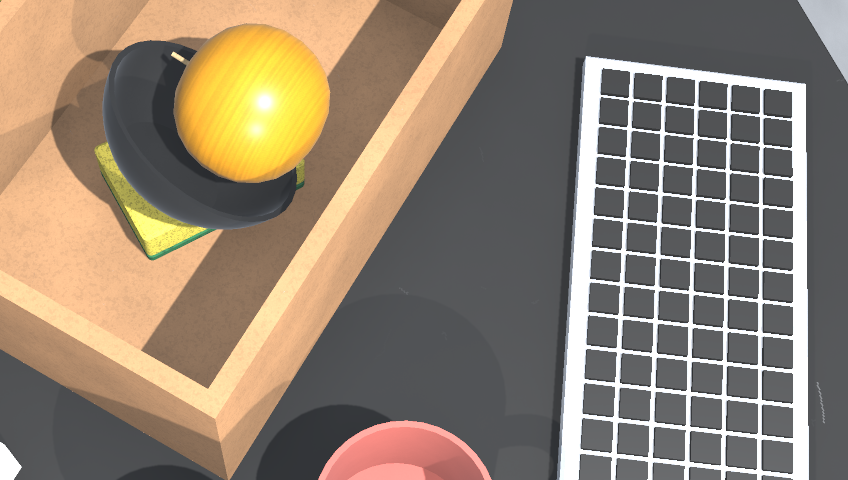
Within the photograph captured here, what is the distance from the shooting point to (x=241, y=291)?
0.77 meters

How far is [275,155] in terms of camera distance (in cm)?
69.5

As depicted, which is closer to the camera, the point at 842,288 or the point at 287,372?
the point at 287,372

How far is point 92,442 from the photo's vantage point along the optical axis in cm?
73.1

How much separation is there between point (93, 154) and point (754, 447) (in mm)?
391

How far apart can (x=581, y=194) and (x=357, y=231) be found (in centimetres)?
14.8

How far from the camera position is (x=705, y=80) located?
0.83 m

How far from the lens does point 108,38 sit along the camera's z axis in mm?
804

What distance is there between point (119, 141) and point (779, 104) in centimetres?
38.0

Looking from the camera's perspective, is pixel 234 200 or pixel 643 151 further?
pixel 643 151

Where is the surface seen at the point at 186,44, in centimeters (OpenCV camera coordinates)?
(-13.7, -11.3, 82.1)

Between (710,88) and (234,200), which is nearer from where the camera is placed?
(234,200)

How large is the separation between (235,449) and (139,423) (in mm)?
55

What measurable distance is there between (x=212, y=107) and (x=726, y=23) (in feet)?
1.12

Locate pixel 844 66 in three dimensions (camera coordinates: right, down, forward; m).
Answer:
(0.340, -0.140, 1.153)

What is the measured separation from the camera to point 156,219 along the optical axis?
2.444 feet

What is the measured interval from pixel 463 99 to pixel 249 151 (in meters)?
0.16

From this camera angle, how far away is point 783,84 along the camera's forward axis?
2.721ft

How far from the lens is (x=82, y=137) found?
0.79 metres

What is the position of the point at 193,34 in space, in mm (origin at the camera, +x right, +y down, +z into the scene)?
(-133, -119, 824)

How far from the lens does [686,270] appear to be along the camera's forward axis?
77.6 cm
